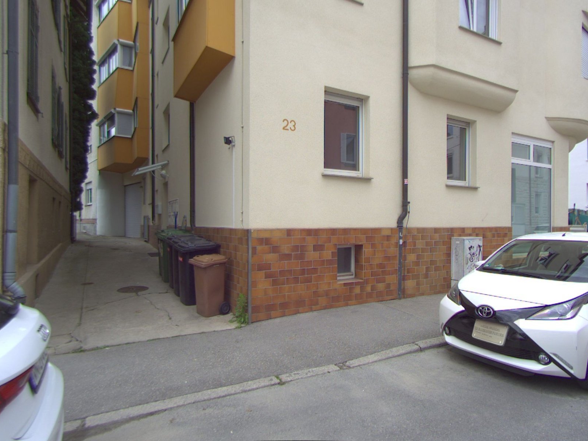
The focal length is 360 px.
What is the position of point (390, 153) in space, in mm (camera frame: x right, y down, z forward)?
(1831, -1224, 6859)

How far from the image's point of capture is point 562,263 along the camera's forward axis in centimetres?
497

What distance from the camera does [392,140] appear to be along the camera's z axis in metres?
6.85

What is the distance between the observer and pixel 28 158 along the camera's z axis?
20.2 feet

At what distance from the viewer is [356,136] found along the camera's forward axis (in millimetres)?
6736

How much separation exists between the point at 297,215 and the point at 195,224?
10.3ft

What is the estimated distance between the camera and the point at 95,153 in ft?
63.8

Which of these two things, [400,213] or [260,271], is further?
[400,213]

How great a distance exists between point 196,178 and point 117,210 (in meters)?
14.4

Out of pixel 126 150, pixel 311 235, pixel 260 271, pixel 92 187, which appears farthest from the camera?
pixel 92 187

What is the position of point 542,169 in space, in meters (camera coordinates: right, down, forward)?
(6.86, -1.35, 9.87)

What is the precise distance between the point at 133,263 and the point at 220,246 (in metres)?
4.58

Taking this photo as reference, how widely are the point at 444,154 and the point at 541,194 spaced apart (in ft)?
10.3

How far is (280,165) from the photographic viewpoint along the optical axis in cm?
571

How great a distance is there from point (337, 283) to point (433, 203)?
2.84 meters

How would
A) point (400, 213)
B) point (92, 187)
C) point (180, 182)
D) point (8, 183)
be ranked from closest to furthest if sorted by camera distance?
1. point (8, 183)
2. point (400, 213)
3. point (180, 182)
4. point (92, 187)

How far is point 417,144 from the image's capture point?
7.22 metres

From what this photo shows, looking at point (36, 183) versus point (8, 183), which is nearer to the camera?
point (8, 183)

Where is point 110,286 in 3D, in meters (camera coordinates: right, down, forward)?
(-3.66, 1.26, 7.27)

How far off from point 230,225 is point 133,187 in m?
14.9

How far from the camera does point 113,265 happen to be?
31.1 ft

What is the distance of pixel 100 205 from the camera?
19.8 m

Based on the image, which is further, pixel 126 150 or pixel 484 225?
pixel 126 150
